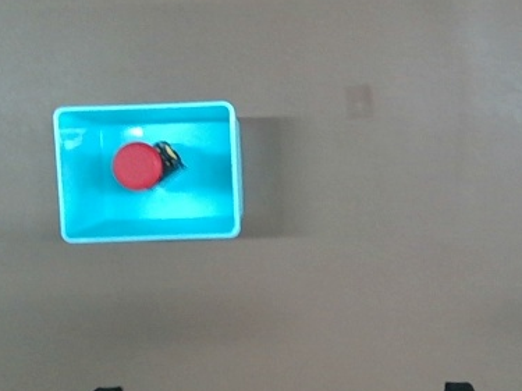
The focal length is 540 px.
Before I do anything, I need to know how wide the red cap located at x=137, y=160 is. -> 39 millimetres
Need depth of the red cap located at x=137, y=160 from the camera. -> 421 millimetres
